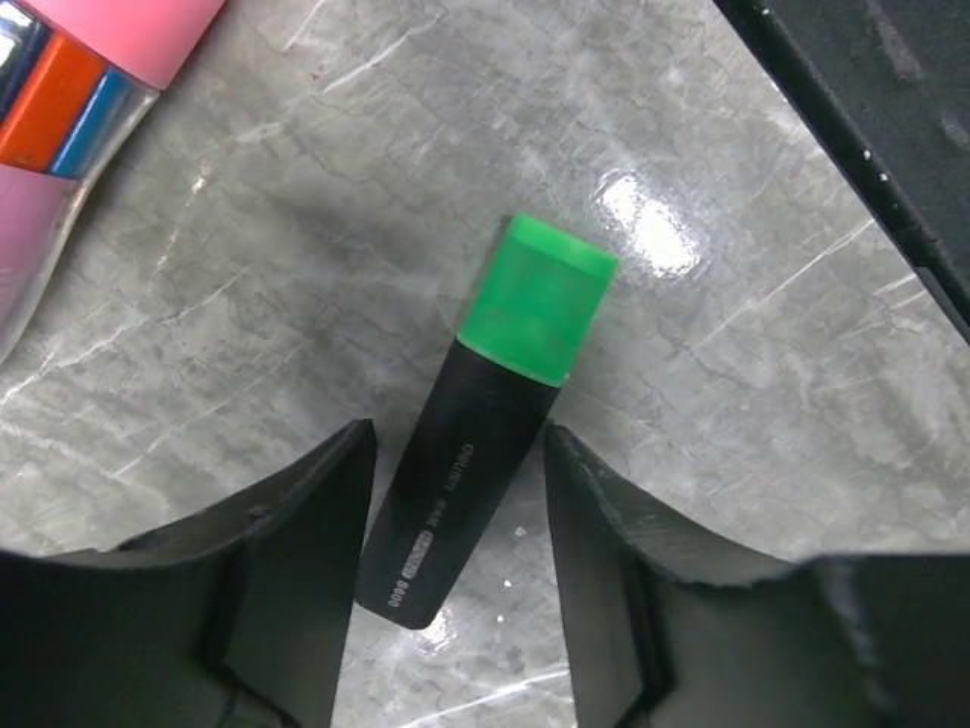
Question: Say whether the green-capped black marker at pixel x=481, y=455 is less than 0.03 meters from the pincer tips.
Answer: Yes.

